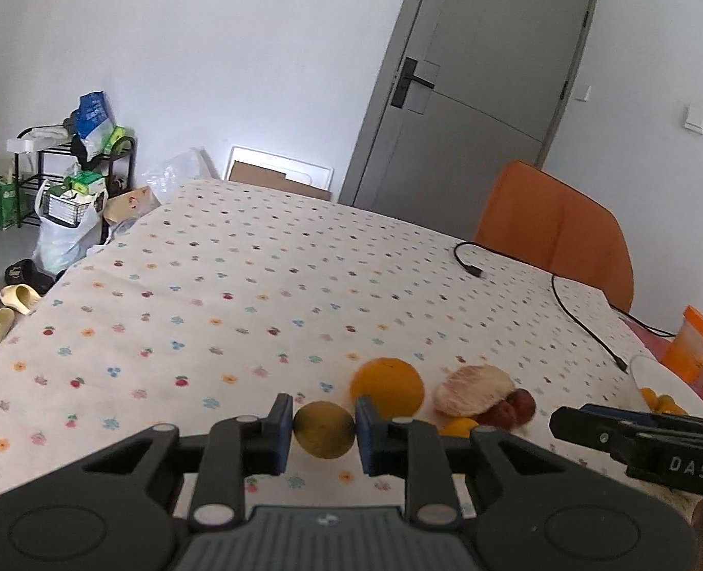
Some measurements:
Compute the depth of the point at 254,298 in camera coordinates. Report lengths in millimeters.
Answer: Close to 263 millimeters.
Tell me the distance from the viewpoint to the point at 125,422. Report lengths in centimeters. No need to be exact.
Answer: About 14 centimeters from the camera.
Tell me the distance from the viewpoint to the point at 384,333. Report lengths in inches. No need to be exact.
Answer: 11 inches or so.
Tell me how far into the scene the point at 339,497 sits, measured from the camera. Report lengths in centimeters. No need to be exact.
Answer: About 15 centimeters.
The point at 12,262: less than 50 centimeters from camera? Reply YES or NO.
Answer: NO
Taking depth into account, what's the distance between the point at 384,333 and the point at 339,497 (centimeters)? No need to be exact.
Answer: Close to 14 centimeters.
